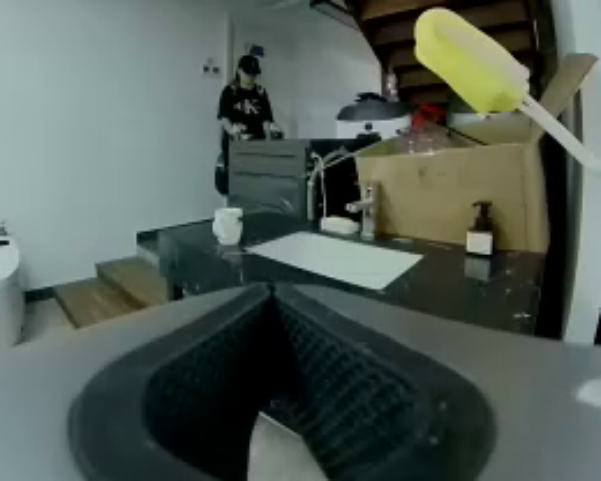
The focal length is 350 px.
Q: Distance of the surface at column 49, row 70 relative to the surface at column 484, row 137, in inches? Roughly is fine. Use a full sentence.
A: A straight line from the surface at column 484, row 137 to the surface at column 49, row 70 would be 102 inches long.
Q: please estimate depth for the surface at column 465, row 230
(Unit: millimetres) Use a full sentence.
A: In camera coordinates, the surface at column 465, row 230 has a depth of 959 millimetres.
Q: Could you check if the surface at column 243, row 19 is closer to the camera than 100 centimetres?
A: no
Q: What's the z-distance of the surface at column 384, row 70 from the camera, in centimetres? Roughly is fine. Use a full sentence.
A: Along the camera's viewing axis, the surface at column 384, row 70 is 274 centimetres out.
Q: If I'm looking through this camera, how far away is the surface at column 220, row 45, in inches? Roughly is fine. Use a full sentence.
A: The surface at column 220, row 45 appears at a camera distance of 111 inches.
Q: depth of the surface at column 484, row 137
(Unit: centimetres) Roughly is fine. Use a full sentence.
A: The z-distance from the camera to the surface at column 484, row 137 is 126 centimetres.
